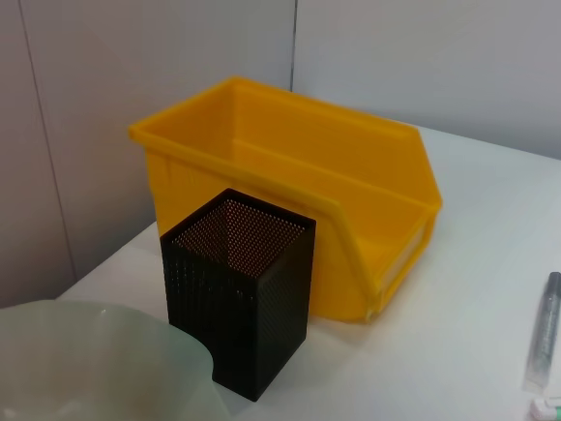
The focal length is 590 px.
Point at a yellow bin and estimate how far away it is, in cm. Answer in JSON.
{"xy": [351, 169], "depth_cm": 51.9}
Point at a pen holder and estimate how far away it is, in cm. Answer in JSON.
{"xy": [237, 258], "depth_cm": 43.4}
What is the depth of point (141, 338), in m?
0.37
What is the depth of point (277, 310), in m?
0.37
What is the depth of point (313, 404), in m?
0.40
